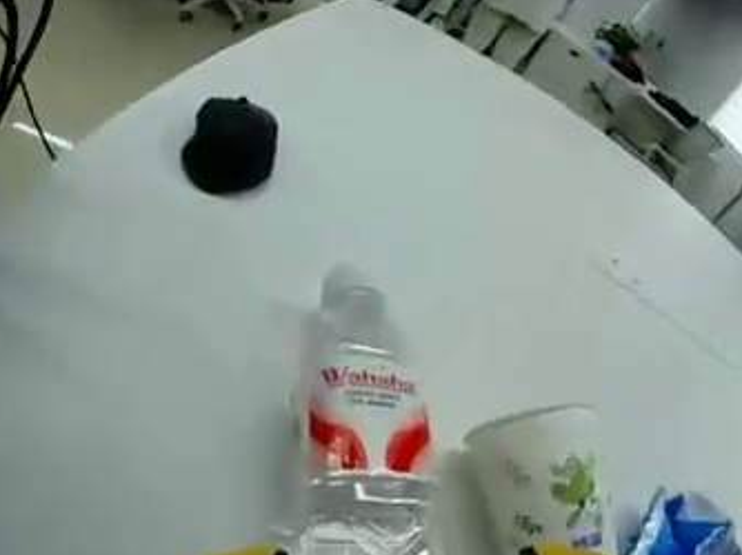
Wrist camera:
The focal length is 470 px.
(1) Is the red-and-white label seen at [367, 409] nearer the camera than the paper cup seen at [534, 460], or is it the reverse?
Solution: red-and-white label
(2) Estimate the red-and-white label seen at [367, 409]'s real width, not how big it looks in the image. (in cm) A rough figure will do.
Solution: 4
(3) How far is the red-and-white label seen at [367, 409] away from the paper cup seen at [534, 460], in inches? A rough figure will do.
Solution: 3
